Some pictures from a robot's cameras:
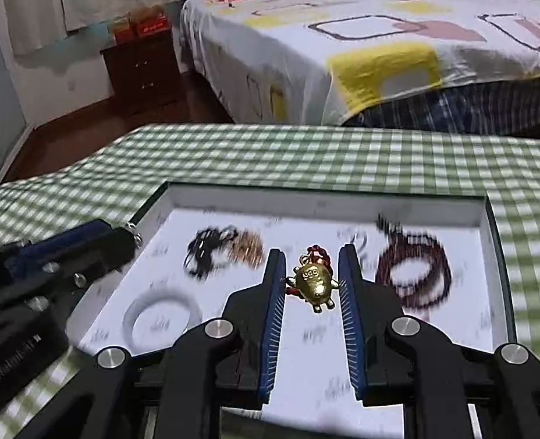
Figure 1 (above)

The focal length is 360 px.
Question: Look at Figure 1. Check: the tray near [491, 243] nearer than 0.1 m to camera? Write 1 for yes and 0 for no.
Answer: 0

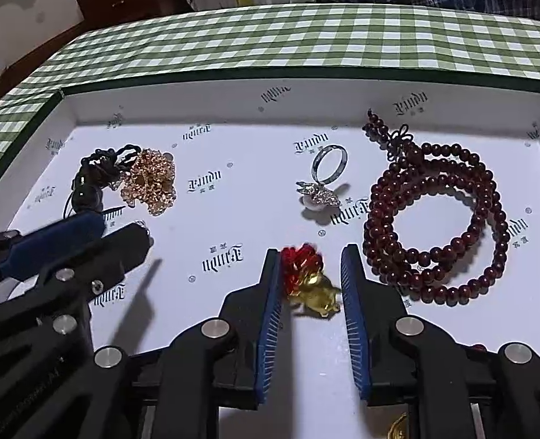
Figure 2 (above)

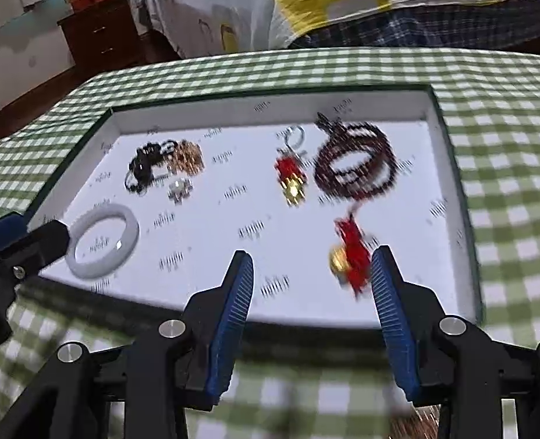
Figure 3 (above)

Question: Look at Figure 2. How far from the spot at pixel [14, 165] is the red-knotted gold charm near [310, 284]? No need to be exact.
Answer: 0.22 m

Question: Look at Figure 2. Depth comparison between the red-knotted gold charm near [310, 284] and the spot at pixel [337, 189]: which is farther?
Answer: The spot at pixel [337, 189]

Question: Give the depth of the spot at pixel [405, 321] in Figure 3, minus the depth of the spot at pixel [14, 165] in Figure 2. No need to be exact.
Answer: -0.12 m

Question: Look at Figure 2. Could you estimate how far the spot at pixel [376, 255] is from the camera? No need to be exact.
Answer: 0.14 m

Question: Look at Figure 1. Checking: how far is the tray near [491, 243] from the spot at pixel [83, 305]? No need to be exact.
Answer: 0.35 m

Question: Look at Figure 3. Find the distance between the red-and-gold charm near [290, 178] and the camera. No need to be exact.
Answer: 0.26 m

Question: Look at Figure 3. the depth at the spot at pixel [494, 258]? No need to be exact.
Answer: 0.19 m

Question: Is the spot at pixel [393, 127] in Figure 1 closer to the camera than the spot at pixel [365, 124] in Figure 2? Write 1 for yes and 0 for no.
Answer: 0

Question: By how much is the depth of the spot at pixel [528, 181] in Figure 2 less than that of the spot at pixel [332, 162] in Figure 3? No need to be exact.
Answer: 0.13 m

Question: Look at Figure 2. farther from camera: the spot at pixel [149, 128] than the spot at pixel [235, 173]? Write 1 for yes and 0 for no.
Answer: 1

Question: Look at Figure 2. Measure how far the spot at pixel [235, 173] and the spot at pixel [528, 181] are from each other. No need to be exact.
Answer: 0.15 m

